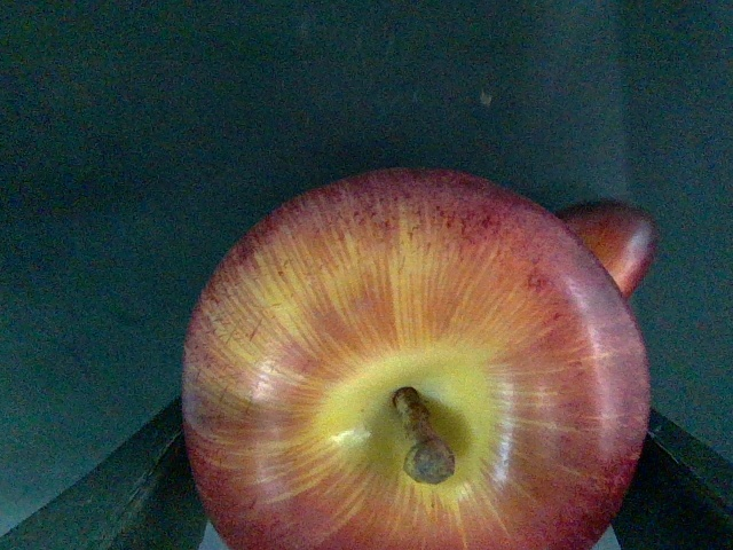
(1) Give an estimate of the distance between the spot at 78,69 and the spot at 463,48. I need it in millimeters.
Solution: 292 mm
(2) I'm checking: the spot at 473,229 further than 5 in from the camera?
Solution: no
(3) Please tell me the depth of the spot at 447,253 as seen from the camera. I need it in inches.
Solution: 2.5 in
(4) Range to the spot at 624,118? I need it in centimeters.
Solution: 33.4 cm
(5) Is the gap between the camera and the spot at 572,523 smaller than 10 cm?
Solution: yes
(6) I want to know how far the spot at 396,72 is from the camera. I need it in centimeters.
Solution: 34.2 cm
